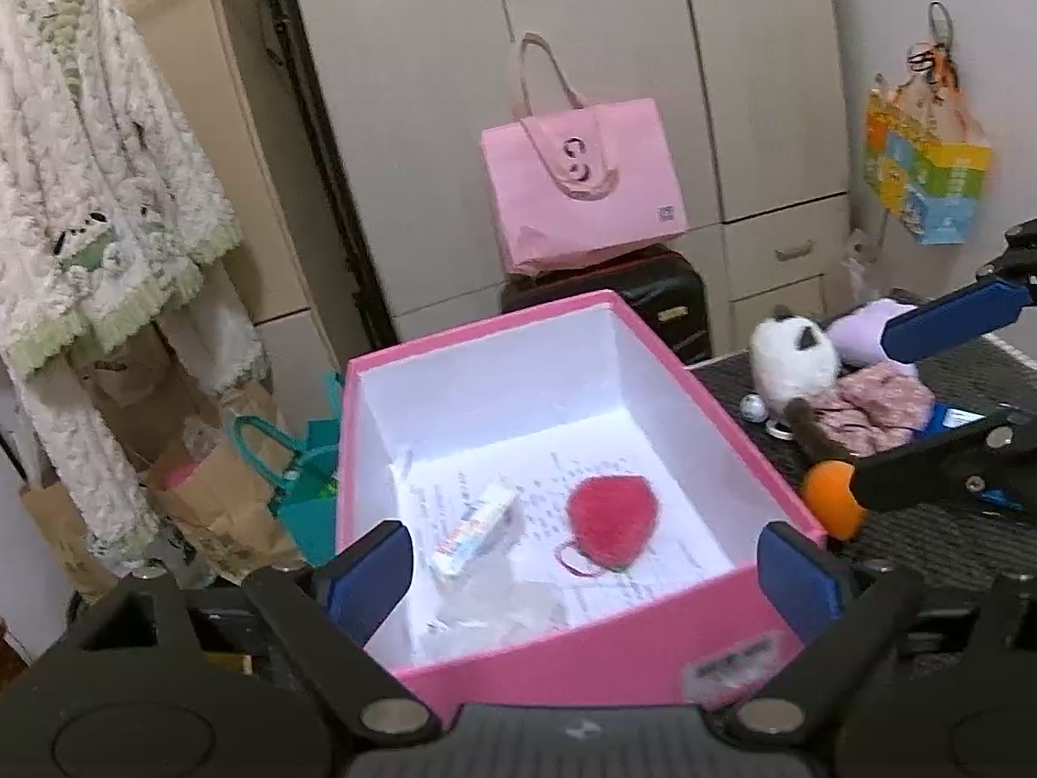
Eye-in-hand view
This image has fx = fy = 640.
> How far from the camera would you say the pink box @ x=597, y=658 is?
238 mm
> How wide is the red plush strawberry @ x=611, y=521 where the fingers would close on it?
58 mm
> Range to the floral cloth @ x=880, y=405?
424 mm
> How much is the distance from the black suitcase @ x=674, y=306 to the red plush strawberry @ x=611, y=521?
749 mm
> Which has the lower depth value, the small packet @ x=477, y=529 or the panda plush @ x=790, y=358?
the small packet
